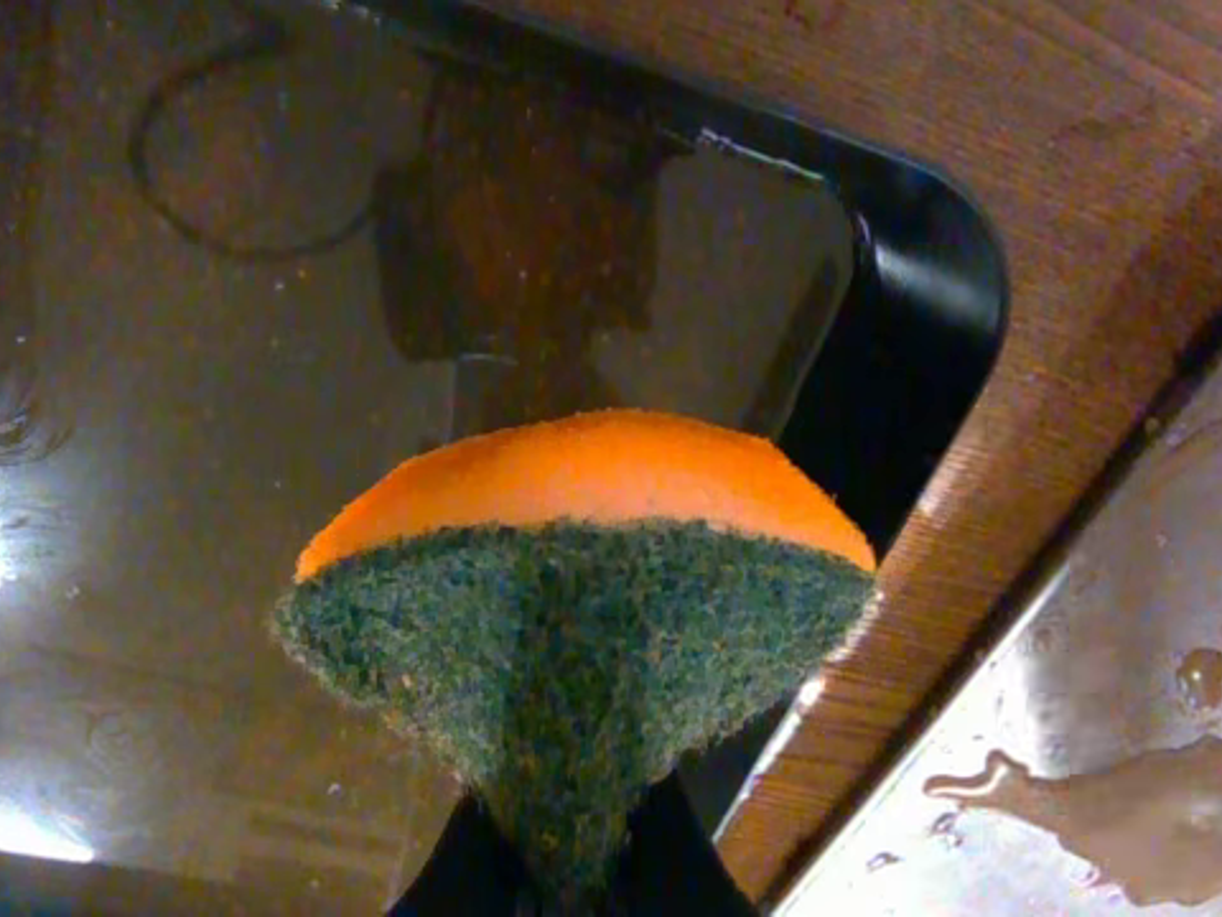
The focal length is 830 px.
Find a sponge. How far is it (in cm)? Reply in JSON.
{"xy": [584, 587], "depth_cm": 6.9}
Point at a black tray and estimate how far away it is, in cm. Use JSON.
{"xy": [894, 380], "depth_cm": 16.9}
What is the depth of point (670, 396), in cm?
16.7
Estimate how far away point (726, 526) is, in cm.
7.0
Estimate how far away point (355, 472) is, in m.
0.17
